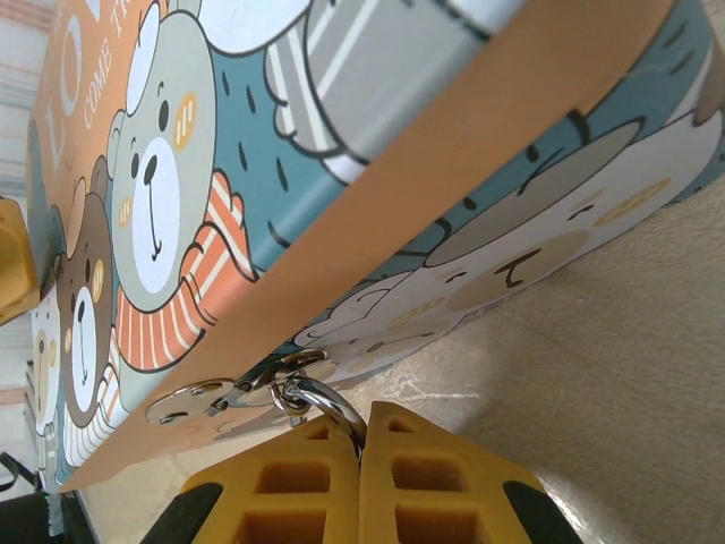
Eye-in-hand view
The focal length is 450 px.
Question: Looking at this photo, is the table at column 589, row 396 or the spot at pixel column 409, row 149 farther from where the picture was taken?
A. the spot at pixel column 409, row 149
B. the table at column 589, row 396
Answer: B

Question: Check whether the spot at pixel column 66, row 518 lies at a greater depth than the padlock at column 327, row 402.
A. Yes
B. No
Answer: A

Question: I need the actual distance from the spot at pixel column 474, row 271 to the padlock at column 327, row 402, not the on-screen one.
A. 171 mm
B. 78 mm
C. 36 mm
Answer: C

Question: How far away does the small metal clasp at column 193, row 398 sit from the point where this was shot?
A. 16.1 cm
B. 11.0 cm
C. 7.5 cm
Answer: C

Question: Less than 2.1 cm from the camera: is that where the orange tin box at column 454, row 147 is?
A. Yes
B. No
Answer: B

